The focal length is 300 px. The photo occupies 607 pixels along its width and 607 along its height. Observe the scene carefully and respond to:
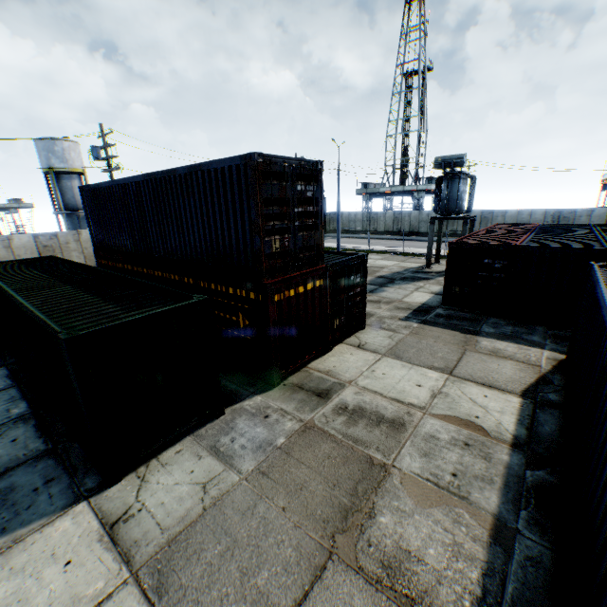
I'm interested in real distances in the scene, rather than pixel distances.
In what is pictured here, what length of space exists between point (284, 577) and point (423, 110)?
6071 cm

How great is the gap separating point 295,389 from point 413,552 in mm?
4537

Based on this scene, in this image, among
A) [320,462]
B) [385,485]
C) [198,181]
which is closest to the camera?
[385,485]

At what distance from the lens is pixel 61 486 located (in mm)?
5672

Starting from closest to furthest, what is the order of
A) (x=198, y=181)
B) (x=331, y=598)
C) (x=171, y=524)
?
(x=331, y=598) < (x=171, y=524) < (x=198, y=181)

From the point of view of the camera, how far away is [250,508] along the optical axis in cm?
511

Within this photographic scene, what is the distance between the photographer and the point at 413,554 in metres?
4.37

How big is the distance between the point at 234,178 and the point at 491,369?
8963mm

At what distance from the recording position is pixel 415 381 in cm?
852

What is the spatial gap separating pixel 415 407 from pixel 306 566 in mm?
4349

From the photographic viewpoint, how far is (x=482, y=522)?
188 inches

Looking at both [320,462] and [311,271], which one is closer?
[320,462]

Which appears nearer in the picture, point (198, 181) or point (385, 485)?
point (385, 485)

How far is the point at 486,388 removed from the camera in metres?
8.10

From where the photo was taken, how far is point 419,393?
8008 mm

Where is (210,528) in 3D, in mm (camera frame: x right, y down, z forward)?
(-1484, 3578, 4820)

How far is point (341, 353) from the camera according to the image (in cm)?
1027

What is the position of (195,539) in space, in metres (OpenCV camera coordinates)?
(-1.66, 3.63, 4.68)

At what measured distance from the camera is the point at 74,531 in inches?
191

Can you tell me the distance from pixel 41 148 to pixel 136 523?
43150 millimetres

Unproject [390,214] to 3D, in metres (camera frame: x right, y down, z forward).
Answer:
(12.45, -12.72, 43.53)

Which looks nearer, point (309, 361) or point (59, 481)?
point (59, 481)

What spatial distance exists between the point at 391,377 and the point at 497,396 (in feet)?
8.66
